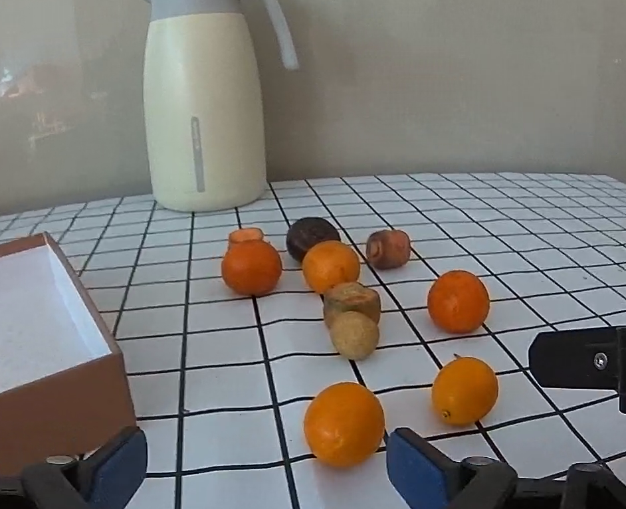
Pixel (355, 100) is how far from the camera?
roughly 65 centimeters
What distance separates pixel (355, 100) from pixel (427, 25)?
roughly 15 centimeters
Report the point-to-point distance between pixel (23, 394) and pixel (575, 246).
roughly 46 centimeters
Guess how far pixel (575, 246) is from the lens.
roughly 43 centimeters
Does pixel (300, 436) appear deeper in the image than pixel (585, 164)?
no
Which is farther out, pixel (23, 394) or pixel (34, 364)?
pixel (34, 364)
